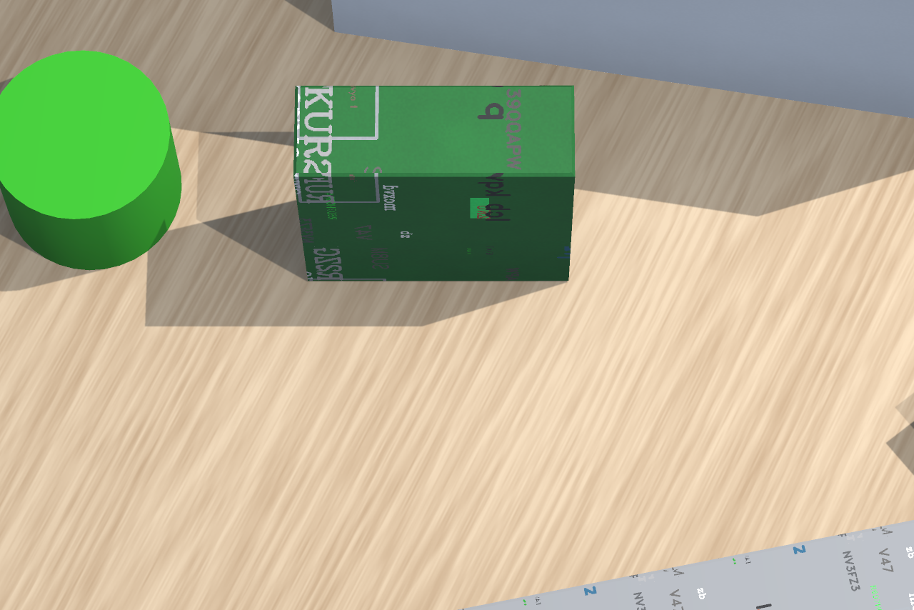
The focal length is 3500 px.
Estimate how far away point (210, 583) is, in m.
0.95
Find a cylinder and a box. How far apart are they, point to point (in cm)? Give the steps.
Cylinder: pixel (87, 160), depth ~ 95.0 cm
Box: pixel (435, 181), depth ~ 90.8 cm
Offset in the image plane ~ 9.5 cm
Depth offset = 95.0 - 90.8 = 4.2 cm
Straight-line distance = sqrt(offset in the image plane**2 + depth offset**2) = sqrt(9.5**2 + 4.2**2) = 10.4 cm
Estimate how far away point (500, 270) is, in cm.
97.0
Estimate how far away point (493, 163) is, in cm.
90.5
